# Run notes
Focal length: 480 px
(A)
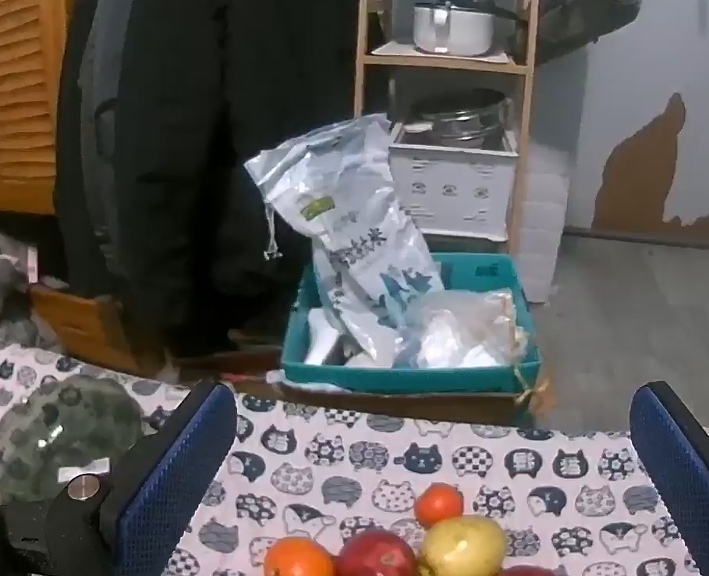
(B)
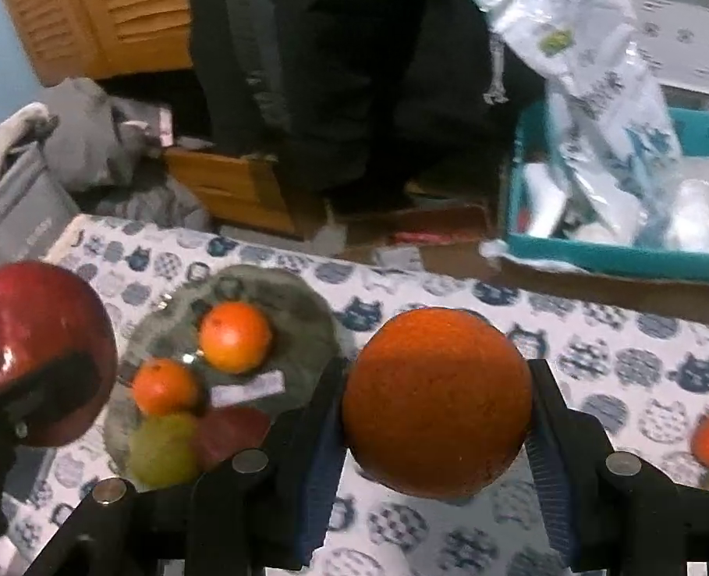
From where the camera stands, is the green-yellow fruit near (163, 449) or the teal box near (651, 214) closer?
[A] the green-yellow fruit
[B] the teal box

A

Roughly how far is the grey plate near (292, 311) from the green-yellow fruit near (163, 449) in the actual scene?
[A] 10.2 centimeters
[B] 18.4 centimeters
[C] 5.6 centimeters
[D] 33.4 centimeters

B

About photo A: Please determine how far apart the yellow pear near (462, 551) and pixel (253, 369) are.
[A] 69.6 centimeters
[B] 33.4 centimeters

A

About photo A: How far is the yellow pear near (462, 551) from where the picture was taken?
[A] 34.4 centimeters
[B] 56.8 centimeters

A

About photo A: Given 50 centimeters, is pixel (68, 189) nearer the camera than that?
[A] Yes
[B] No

B

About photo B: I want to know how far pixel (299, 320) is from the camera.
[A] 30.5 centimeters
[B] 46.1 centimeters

B

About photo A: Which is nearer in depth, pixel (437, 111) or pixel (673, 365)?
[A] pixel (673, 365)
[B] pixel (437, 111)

B

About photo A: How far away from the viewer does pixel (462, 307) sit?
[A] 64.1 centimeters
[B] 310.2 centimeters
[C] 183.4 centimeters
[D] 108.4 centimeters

A

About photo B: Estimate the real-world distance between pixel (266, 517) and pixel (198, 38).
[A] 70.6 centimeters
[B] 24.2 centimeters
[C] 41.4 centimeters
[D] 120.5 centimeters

A

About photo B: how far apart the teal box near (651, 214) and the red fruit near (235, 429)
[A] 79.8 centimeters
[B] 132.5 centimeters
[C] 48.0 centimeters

C

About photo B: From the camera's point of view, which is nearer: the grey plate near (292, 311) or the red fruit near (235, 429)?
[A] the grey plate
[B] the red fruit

B

